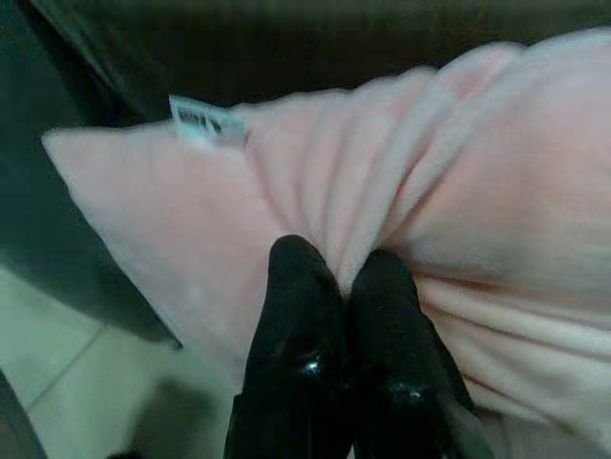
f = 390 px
* **sensor-to-pink fabric at pixel <382, 190> distance:** 81 mm
* **the surface at <213, 287> depth estimate:** 123 mm
* **estimated depth of the surface at <304, 177>:** 106 mm
